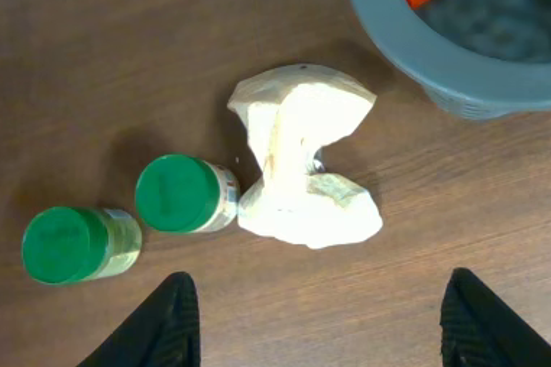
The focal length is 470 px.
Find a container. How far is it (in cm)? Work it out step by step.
Location: (81, 242)
Edge pixels: (81, 208), (81, 281)
Span in pixels = 281 - 208 = 73 px
True span ≈ 6.1 cm
Depth = focal length * true span / span in pixels = 470 * 6.1 / 73 = 39.3 cm
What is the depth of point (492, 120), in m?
0.446
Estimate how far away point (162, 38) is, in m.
0.516
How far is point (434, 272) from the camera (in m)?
0.429
